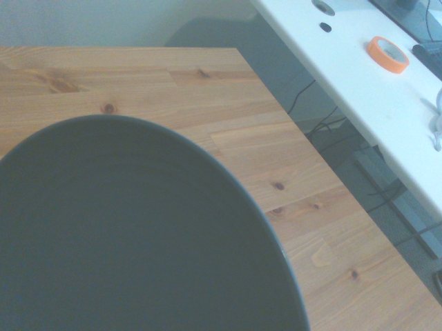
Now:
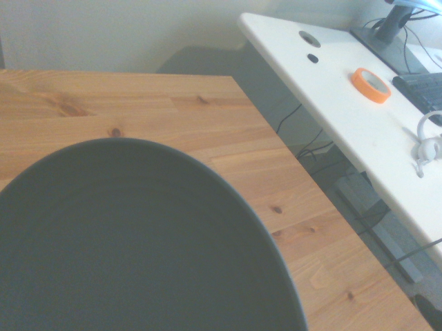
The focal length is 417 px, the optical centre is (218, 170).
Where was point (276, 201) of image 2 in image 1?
[278, 177]
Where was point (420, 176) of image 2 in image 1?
[438, 149]
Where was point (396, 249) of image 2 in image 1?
[416, 222]
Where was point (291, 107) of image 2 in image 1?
[306, 82]
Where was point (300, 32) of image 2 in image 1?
[313, 0]
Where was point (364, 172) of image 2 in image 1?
[376, 146]
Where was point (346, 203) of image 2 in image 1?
[366, 179]
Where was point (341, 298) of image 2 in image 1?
[344, 276]
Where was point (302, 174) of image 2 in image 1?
[308, 148]
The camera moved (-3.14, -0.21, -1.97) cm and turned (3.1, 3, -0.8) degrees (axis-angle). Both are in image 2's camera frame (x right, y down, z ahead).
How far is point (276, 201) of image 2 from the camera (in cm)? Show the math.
Same point in image 1: (278, 177)
Lens distortion: small
Without the rotation = (278, 177) rotated by (-3.1, -3, 0.8) degrees = (256, 200)
Disparity in x = 256 - 276 = -20 px
Pixels from centre = 256 - 218 = 38 px
Depth = (focal length * move right - pixels from centre * move ahead) / disparity = (417 * (-3.14) - 38 * (-1.97)) / (-20) = (-1309.38 - (-74.86)) / (-20) = -1234.52 / (-20) = 61.7 cm
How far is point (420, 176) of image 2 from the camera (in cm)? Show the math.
Same point in image 1: (438, 149)
Lens distortion: small
Without the rotation = (438, 149) rotated by (-3.1, -3, 0.8) degrees = (411, 175)
Disparity in x = 411 - 420 = -9 px, too small to triangulate
Depth by eye ~ 89.0 cm
